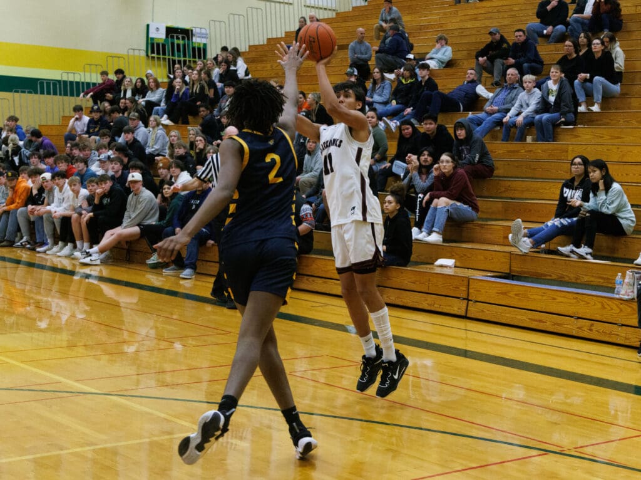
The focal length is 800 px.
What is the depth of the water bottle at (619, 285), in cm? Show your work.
Endpoints: (620, 273), (616, 295)
Physical size ≈ 19.6 cm
Apparent size = √((620 − 616)² + (295 − 273)²) = 22 px
Depth = focal length × physical size ÷ apparent size = 800 × 19.6 ÷ 22 = 712.7 cm
